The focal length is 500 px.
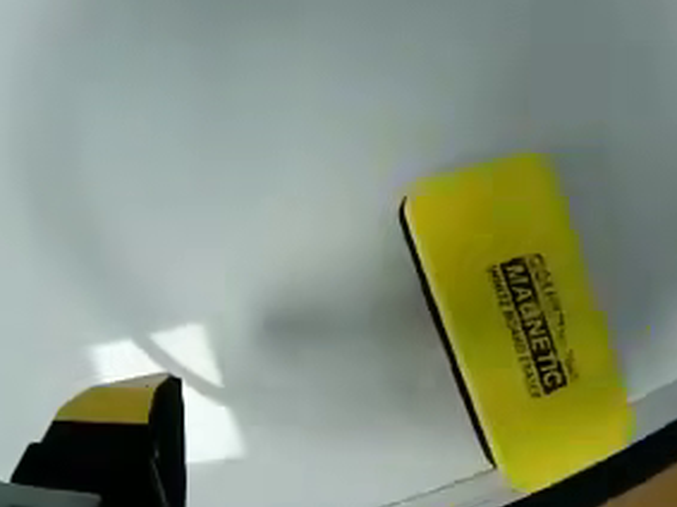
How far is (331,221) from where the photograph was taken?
17.7 centimetres

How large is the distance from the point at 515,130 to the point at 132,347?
0.544ft

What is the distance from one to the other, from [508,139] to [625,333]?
0.090 meters

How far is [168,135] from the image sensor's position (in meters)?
0.179

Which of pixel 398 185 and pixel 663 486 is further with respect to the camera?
pixel 663 486

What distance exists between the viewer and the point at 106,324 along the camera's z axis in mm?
177

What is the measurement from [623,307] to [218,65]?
0.182m

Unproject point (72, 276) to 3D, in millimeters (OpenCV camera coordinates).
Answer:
(-104, 13, 177)

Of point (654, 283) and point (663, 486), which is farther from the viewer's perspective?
point (663, 486)

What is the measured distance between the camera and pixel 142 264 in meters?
0.177

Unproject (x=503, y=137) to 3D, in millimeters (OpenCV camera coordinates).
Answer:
(61, -43, 177)

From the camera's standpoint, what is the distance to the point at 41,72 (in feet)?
0.596

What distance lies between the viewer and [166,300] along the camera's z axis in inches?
6.96

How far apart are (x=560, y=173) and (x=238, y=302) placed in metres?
0.129

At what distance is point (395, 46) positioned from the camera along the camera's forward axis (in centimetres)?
17.9

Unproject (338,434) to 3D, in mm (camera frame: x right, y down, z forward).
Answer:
(-3, 65, 174)

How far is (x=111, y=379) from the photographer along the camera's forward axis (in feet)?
0.577

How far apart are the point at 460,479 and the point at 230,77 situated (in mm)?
171

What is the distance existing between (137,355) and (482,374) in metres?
0.121

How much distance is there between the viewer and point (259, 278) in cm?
17.6

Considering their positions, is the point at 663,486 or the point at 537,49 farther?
the point at 663,486
